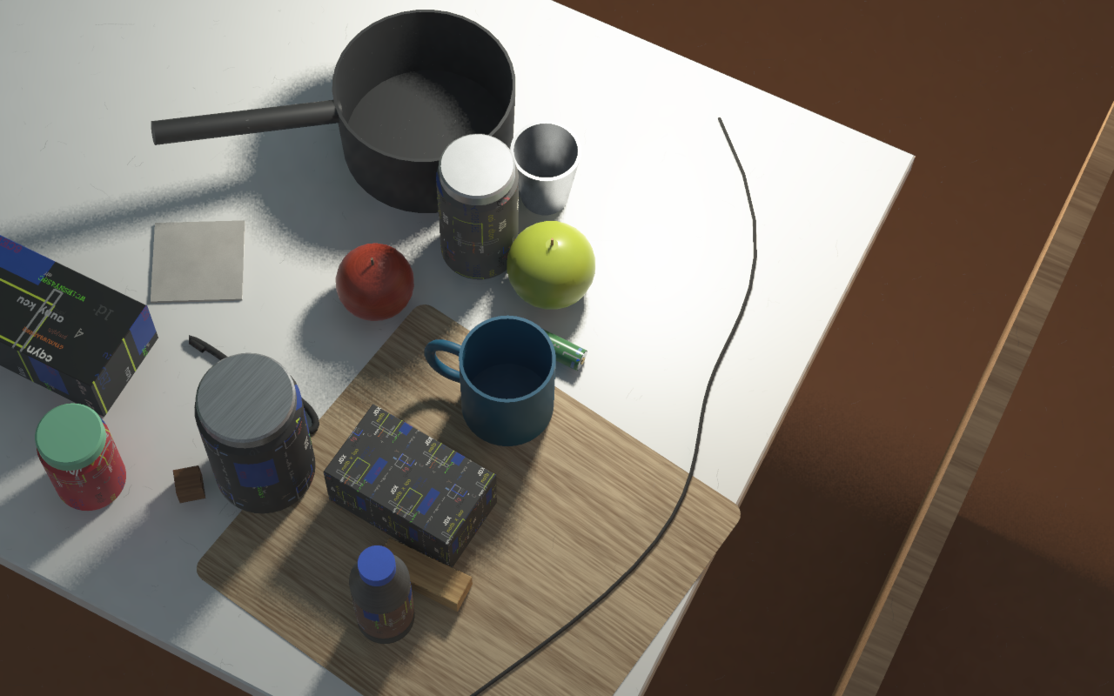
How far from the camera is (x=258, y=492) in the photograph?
1.680m

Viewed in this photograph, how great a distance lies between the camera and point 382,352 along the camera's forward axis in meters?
1.802

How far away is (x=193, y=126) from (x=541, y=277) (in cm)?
34.1

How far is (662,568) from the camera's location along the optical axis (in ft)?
5.616

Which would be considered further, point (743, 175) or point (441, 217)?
point (743, 175)

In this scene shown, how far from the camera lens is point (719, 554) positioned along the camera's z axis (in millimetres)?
2490

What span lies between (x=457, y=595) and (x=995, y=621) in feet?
3.320

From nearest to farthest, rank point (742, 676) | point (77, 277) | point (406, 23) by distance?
point (77, 277) < point (406, 23) < point (742, 676)

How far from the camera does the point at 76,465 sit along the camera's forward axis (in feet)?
5.382

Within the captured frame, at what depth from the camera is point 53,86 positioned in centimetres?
192.8

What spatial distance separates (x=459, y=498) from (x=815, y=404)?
1.012 metres

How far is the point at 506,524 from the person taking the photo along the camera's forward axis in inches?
68.02

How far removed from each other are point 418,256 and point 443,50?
212 millimetres

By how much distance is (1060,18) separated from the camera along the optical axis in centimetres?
287.9

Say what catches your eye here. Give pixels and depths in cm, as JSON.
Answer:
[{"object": "pot", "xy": [393, 103], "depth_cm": 192.1}, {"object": "mug", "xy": [505, 373], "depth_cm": 179.0}]

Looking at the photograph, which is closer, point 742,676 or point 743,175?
point 743,175

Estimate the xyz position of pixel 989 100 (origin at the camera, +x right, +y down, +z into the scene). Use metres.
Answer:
(0.616, -0.353, 2.812)

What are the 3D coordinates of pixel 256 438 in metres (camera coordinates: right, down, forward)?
(-0.243, 0.074, 1.596)
